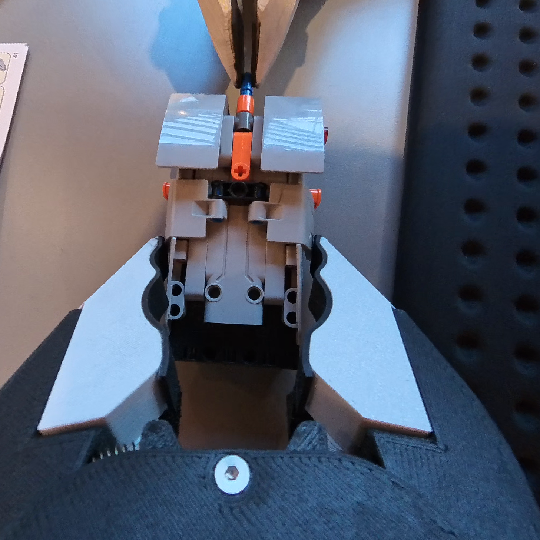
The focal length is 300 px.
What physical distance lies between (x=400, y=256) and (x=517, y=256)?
0.05 meters

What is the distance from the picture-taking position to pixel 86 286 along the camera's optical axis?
0.500 feet

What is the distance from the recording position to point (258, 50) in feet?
0.41

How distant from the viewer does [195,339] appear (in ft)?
0.39

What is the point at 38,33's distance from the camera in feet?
0.60

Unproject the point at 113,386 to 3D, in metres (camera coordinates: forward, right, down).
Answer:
(0.066, -0.036, 0.027)

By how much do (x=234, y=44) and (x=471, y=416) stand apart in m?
0.15

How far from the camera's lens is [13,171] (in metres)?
0.16

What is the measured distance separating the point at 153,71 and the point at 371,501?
22.9 centimetres

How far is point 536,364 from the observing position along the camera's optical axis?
140mm

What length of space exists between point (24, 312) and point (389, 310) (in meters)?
0.18

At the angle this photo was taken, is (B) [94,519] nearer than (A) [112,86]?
Yes

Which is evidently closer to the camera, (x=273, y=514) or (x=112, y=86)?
(x=273, y=514)

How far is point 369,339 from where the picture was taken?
0.08 metres

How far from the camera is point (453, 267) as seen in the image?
14.7 cm

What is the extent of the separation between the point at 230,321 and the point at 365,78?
0.566ft

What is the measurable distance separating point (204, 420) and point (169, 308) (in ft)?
0.22

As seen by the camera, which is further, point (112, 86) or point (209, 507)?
point (112, 86)

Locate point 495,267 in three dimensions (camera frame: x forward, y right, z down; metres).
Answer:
(0.148, 0.101, -0.001)

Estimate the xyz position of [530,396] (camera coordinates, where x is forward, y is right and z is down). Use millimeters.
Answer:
(137, 107, 53)

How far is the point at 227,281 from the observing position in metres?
0.12
